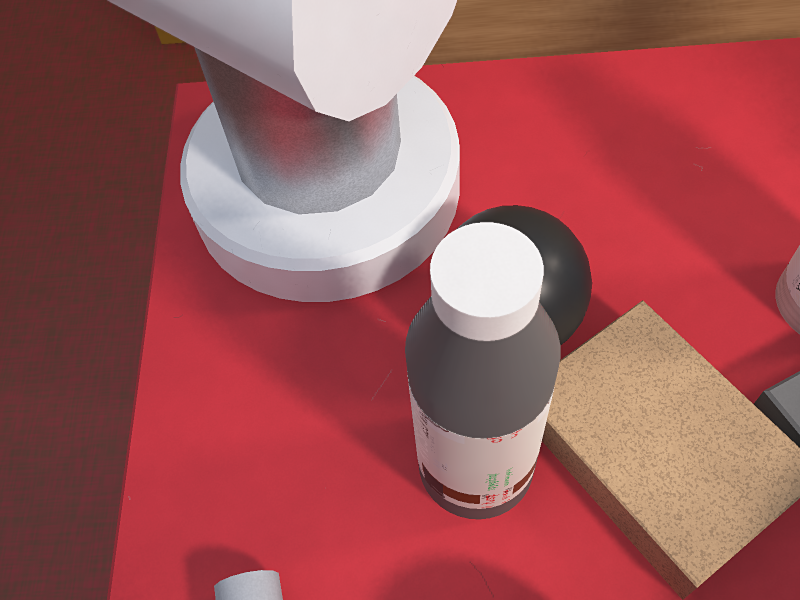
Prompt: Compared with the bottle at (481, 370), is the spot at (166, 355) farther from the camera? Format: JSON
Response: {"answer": true}

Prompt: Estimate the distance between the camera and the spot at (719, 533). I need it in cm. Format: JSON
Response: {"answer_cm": 30.6}

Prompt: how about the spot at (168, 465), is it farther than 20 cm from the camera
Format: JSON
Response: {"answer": true}

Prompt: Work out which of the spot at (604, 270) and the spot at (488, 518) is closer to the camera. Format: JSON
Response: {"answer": "spot at (488, 518)"}

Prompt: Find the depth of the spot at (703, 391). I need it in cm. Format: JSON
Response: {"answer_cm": 33.5}

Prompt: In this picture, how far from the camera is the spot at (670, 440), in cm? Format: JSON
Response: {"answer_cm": 32.5}

